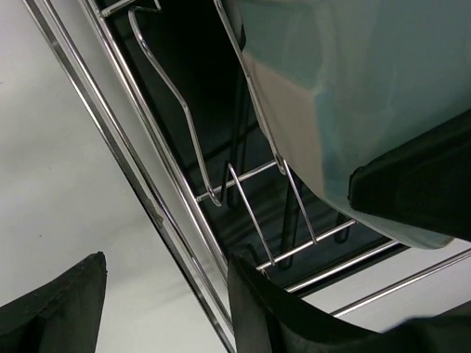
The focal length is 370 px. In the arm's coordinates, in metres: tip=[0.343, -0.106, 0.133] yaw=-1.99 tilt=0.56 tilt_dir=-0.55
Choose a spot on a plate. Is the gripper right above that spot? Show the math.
Plate: pixel (346, 79)
Spot straight below the gripper: (158, 191)
Offset right in the picture ~ 0.043 m
Offset up in the picture ~ 0.068 m
Picture right, in the arm's axes = (cos(yaw), sin(yaw)) = (cos(-1.99), sin(-1.99)) = (-0.407, -0.913)
Picture up, in the arm's axes = (-sin(yaw), cos(yaw)) = (0.913, -0.407)
Move = offset right * picture right + offset up * picture up = 0.043 * (-0.407, -0.913) + 0.068 * (0.913, -0.407) = (0.045, -0.067) m
Target = tip + move = (0.343, -0.106) + (0.045, -0.067) = (0.388, -0.173) m
Distance to move = sqrt(0.045**2 + (-0.067)**2) = 0.081 m
Lined up (within 0.02 m)? 0.081 >= 0.02, so no
